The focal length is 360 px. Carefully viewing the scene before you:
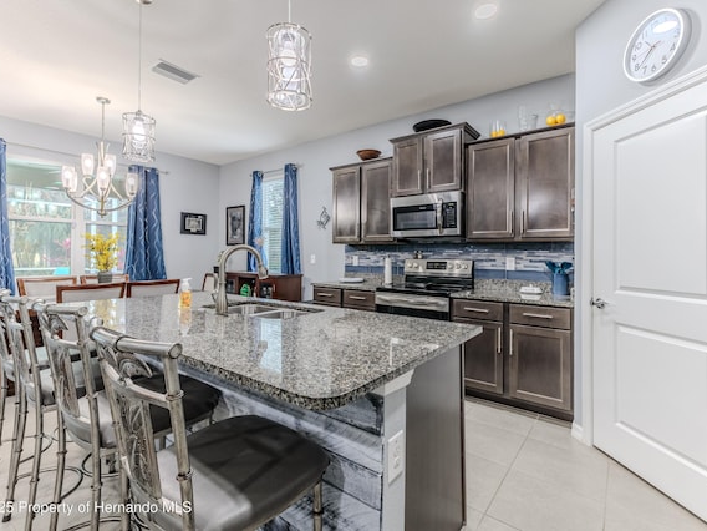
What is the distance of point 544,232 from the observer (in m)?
2.94

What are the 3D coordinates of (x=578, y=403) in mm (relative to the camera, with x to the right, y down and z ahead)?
(1566, 958, 2447)

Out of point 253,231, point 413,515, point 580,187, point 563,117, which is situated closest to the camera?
point 413,515

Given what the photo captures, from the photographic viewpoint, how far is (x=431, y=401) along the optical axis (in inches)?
51.6

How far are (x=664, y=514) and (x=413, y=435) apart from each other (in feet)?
5.06

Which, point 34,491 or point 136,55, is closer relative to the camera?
point 34,491

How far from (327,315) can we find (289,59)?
1276mm

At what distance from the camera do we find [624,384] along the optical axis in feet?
6.82

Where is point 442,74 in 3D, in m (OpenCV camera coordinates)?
(0.80, -1.70, 3.18)

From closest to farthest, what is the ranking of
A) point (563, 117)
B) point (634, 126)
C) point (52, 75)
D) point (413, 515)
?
point (413, 515)
point (634, 126)
point (563, 117)
point (52, 75)

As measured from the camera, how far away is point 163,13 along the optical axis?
243 cm

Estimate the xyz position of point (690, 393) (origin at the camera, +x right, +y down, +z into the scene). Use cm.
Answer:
(167, 63, 172)

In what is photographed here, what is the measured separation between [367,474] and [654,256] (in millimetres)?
1926

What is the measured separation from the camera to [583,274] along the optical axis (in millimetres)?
2379

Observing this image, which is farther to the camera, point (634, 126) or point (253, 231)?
point (253, 231)

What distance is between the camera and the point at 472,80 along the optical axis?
328 centimetres

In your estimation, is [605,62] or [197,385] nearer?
[197,385]

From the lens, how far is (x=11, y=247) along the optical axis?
4.53 meters

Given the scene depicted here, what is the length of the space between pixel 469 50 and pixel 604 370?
8.25 ft

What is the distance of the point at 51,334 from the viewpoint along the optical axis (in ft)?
4.30

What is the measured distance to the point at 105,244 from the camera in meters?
4.04

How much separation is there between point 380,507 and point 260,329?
815 mm

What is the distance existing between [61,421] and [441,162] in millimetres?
3266
